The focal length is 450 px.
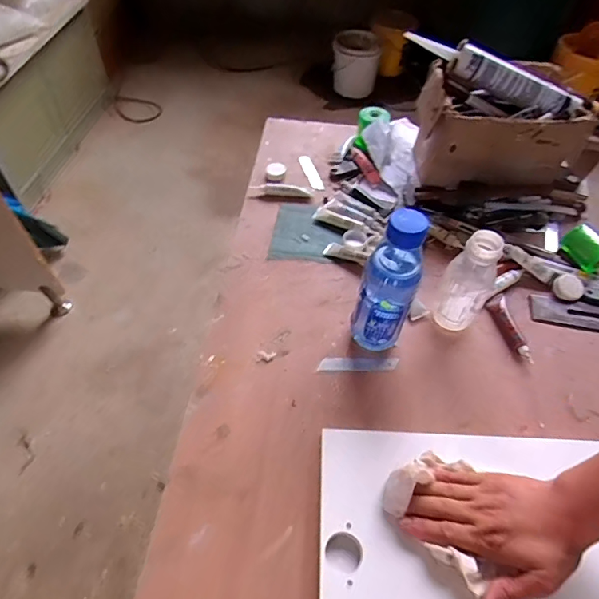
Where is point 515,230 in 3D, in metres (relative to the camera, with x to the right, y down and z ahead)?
(0.364, -0.117, 0.743)

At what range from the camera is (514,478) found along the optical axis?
17.36 inches

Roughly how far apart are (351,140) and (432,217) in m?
0.237

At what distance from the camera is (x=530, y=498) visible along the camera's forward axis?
0.415 metres

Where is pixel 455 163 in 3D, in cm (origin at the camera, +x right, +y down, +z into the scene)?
(26.6, -23.2, 74.9)

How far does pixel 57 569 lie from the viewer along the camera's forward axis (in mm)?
1034

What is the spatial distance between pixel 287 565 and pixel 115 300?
116.1cm

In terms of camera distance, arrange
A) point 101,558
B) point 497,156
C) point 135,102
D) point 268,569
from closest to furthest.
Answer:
1. point 268,569
2. point 497,156
3. point 101,558
4. point 135,102

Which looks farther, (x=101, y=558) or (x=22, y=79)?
(x=22, y=79)

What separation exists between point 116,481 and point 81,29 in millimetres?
1759

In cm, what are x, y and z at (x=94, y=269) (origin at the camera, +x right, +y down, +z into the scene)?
(-69.0, -10.3, 152.3)

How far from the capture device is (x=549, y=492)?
1.349ft

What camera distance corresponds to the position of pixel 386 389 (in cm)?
54.2

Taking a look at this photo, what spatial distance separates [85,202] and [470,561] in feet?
5.747

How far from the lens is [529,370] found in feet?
1.865

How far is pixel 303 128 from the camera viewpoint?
2.958 feet

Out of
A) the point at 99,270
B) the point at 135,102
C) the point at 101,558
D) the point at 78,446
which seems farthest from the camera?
the point at 135,102

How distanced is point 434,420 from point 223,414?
0.802ft

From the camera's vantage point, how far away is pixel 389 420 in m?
0.516

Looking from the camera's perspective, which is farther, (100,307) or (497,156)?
(100,307)

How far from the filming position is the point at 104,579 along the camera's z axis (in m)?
1.003

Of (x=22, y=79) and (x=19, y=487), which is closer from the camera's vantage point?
(x=19, y=487)

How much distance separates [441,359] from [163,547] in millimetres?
378
